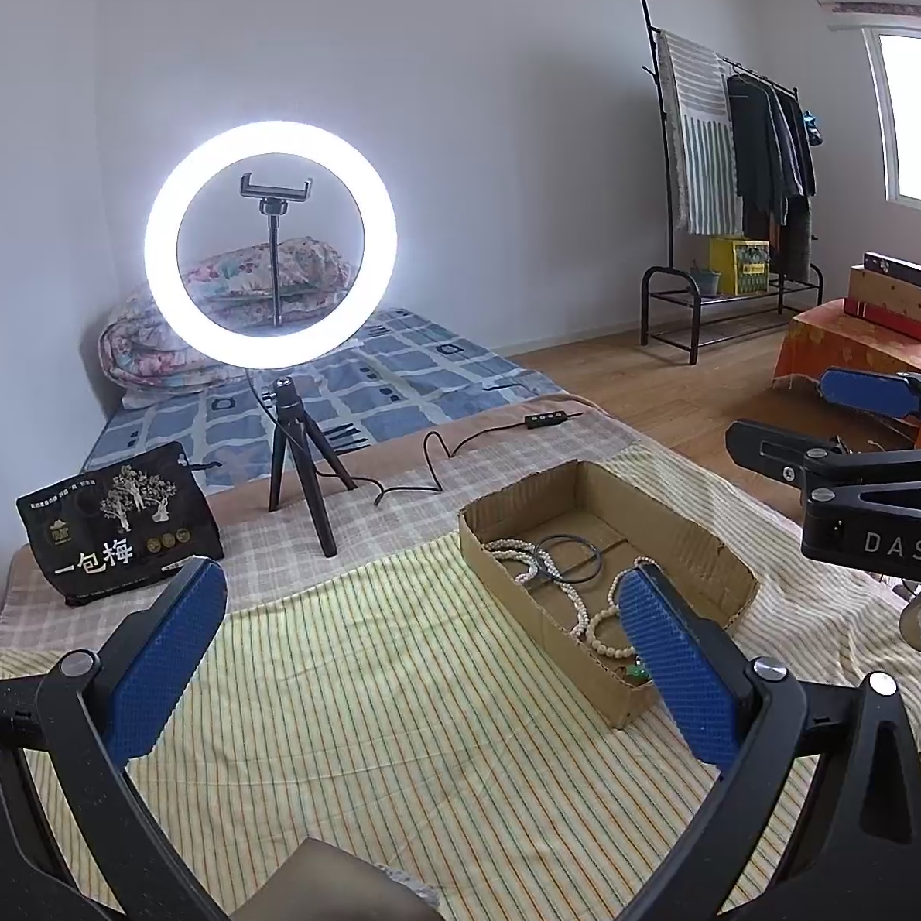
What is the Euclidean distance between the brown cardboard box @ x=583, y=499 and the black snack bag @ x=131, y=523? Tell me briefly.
My estimate is 523mm.
